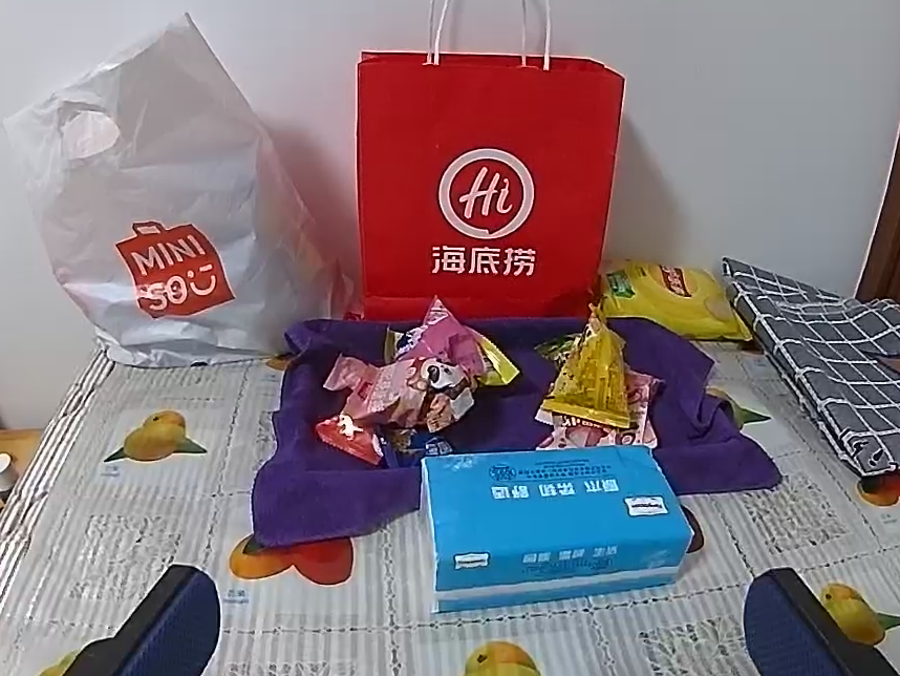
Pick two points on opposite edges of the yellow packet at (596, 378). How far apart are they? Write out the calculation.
True span ≈ 7.2 cm
Opposite edges: (586, 419), (609, 328)
Apparent span = √((609 − 586)² + (419 − 328)²) = 94 px
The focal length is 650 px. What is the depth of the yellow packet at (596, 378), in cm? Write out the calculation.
Depth = focal length × true span / apparent span = 650 × 7.2 / 94 = 49.8 cm
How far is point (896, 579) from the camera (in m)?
0.401
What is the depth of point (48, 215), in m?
0.460
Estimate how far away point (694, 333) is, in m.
0.669
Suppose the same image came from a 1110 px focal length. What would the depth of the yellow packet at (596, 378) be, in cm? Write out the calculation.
Depth = focal length × true span / apparent span = 1110 × 7.2 / 94 = 85.0 cm
